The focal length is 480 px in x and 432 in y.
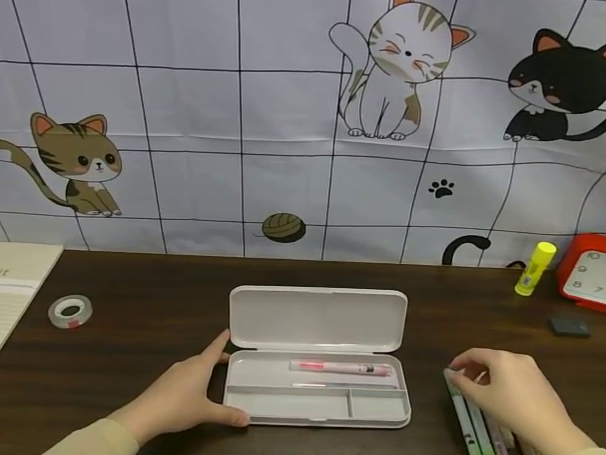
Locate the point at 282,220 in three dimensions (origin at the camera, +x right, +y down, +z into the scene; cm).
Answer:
(-2.9, -1.1, 68.4)

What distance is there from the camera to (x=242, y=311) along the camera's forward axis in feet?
1.81

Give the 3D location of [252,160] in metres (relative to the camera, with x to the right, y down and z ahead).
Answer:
(-0.067, -0.096, 0.623)

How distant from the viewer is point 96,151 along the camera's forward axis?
607 millimetres

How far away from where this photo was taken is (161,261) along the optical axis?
708 mm

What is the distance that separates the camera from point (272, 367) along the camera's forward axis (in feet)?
1.85

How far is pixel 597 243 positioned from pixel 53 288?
0.73 meters

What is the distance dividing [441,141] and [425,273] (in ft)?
0.79

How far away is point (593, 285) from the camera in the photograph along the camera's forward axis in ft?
2.23

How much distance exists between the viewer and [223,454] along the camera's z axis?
19.43 inches

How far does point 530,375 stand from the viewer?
1.504 ft

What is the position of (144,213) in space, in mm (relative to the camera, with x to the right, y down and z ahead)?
(-225, -22, 673)

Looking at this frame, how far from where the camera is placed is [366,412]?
52.7 cm

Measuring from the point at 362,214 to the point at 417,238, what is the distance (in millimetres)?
99

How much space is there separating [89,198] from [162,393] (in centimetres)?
33.9

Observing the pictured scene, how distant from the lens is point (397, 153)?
616 millimetres

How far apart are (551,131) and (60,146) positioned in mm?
618

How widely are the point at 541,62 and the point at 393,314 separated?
34.5cm
